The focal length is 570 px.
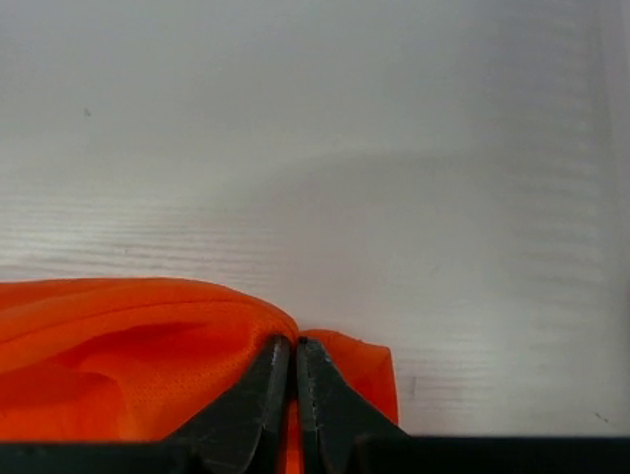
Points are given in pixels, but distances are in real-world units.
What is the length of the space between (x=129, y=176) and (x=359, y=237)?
122 millimetres

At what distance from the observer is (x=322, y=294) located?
0.277 metres

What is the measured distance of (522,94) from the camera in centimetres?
28.8

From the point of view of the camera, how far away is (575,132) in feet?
0.927

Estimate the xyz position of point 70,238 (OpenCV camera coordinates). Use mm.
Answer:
(-127, 1, 290)

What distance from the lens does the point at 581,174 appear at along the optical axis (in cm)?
27.9

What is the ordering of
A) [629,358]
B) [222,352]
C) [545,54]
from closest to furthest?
[222,352] → [629,358] → [545,54]

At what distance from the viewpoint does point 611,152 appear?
28.0cm

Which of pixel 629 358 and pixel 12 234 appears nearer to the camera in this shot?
pixel 629 358

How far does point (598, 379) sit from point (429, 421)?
8.0 centimetres

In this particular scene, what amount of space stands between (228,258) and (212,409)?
193 millimetres

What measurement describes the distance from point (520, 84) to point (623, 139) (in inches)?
2.15

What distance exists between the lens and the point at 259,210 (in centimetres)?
28.6

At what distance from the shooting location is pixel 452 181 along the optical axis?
0.282 metres

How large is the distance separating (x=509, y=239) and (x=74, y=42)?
24.9cm

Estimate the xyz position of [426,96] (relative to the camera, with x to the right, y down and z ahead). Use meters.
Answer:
(0.055, -0.070, 0.291)

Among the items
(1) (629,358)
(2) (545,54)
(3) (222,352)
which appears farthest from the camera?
(2) (545,54)

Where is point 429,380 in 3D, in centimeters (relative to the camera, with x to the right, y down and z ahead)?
(5.3, 6.7, 26.7)

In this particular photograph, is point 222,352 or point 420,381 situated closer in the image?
point 222,352

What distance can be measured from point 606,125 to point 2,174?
1.011ft

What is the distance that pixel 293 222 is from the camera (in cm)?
28.4

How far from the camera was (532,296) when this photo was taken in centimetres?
27.0

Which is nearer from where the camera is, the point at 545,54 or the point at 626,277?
the point at 626,277
